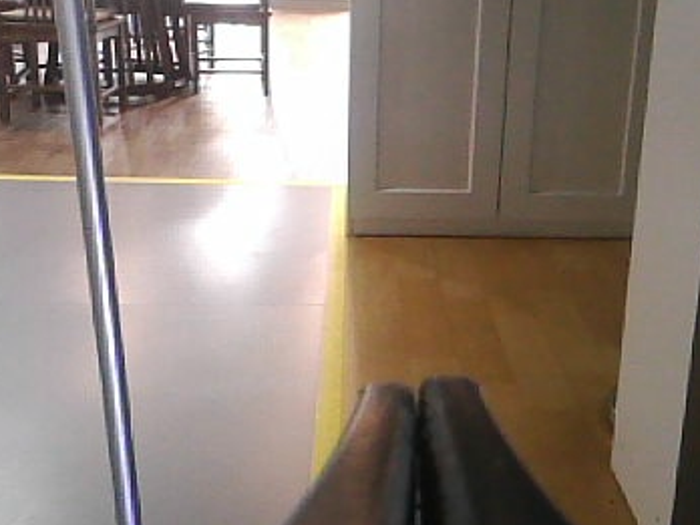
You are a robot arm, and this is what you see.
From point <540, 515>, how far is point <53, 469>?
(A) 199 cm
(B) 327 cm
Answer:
A
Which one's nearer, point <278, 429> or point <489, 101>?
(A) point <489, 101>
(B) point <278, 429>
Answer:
B
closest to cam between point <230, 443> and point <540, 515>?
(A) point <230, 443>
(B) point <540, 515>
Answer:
B
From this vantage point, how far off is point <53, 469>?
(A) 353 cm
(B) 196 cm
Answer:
B
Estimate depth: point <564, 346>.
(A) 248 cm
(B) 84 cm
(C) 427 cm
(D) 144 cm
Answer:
A
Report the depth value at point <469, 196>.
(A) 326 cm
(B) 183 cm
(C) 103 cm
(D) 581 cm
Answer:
A
